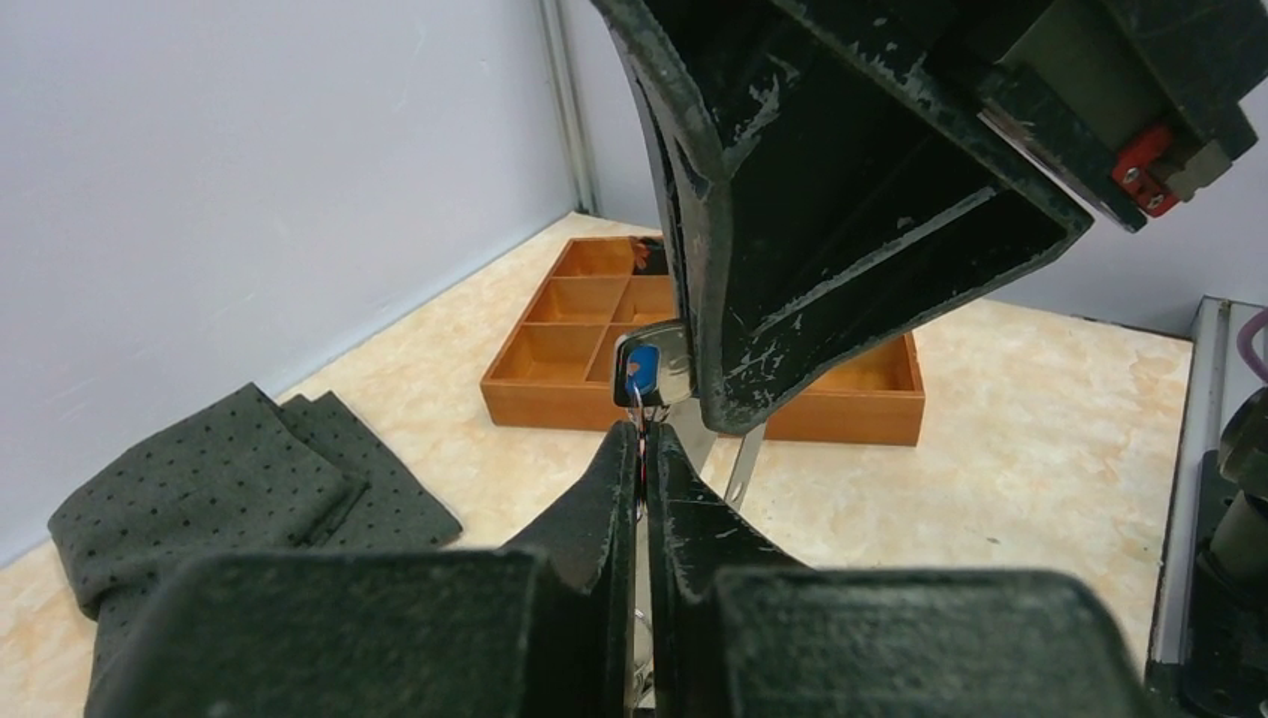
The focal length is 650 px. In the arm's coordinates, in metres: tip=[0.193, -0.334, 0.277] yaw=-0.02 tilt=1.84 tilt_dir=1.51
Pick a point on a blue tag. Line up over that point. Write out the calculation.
Blue tag: pixel (645, 358)
Spot straight below the gripper: (644, 442)
Error right in the image ≈ 0.004 m
Error up in the image ≈ -0.002 m
Image right, in the arm's axes = (cos(yaw), sin(yaw)) = (cos(-0.02), sin(-0.02)) = (1.000, -0.020)
Image up, in the arm's axes = (-sin(yaw), cos(yaw)) = (0.020, 1.000)
Move = error right * image right + error up * image up = 0.004 * (1.000, -0.020) + (-0.002) * (0.020, 1.000) = (0.004, -0.002) m
New position = tip + move = (0.193, -0.334) + (0.004, -0.002) = (0.197, -0.336) m
Length of the move = sqrt(0.004^2 + (-0.002)^2) = 0.004 m
Lined up already (within 0.02 m)? 0.004 < 0.02, so yes
